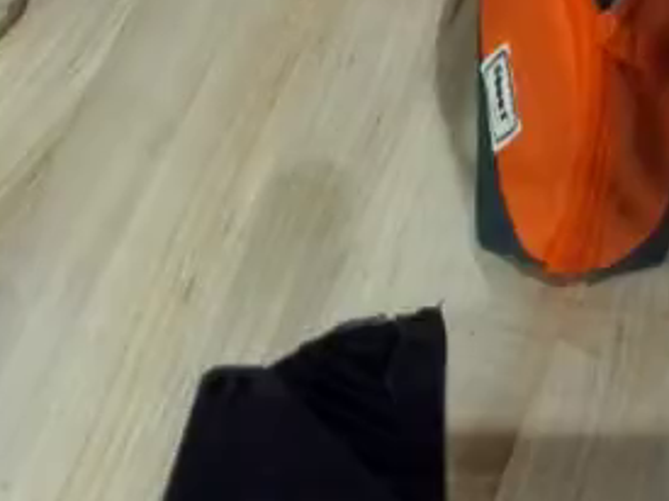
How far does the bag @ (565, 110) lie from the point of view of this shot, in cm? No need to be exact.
around 29 centimeters
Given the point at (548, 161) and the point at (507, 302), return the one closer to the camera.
the point at (548, 161)
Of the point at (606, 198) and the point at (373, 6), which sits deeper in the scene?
the point at (373, 6)
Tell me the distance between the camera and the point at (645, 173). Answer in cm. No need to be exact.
around 30 centimeters
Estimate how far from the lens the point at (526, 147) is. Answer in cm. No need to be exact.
around 31 centimeters
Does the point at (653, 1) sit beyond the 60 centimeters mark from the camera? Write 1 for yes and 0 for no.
0
